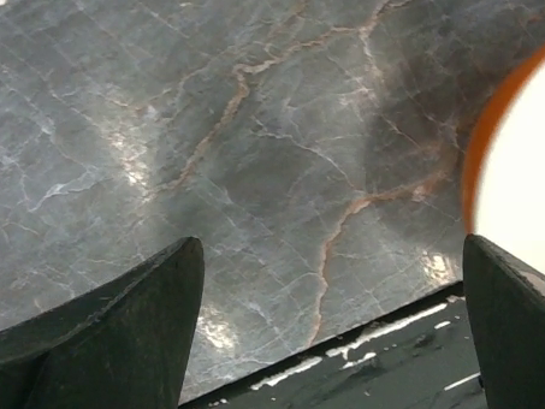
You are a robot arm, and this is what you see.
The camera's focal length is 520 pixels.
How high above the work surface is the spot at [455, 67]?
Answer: Approximately 0.000m
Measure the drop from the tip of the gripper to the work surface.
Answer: Approximately 0.053m
